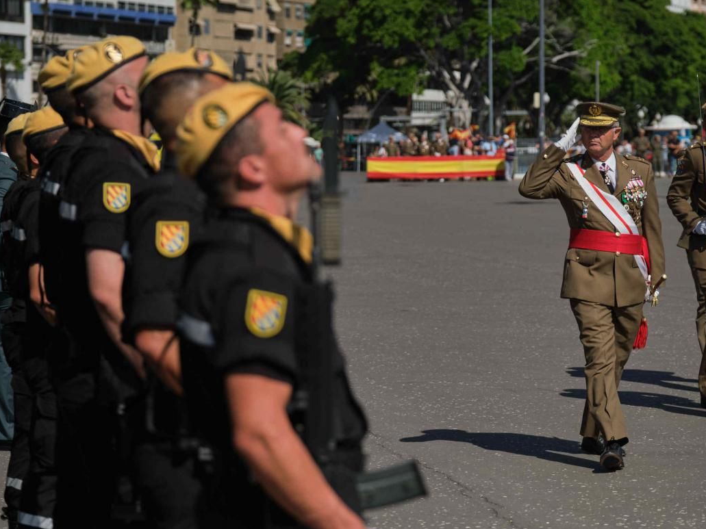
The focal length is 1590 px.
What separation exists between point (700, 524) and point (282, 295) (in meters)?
4.06

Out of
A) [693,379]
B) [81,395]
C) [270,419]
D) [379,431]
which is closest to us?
[270,419]

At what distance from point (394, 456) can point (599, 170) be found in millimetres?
1791

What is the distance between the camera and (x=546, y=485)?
24.1 feet

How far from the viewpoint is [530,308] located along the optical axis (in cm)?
1460

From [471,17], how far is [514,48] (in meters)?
2.69

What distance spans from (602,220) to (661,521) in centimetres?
196

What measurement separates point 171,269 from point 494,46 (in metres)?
72.5

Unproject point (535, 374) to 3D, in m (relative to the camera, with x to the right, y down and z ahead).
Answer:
(1.23, 0.74, 10.70)

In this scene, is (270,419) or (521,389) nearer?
(270,419)

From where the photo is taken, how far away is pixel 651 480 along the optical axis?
742 centimetres

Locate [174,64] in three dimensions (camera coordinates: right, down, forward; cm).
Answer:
(-45, -50, 402)

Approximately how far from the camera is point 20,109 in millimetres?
8794

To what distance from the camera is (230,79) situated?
4060 mm

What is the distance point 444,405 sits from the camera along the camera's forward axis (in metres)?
9.47

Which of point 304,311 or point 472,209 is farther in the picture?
point 472,209

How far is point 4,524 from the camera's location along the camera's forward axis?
688cm

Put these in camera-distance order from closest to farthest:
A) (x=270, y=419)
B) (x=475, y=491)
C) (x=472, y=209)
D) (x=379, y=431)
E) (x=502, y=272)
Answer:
(x=270, y=419)
(x=475, y=491)
(x=379, y=431)
(x=502, y=272)
(x=472, y=209)

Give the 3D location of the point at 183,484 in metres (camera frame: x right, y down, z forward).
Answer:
(-0.37, 0.48, 3.47)

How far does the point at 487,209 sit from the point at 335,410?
3070 centimetres

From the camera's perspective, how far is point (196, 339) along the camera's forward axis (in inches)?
121

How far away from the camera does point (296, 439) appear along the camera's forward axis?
293cm
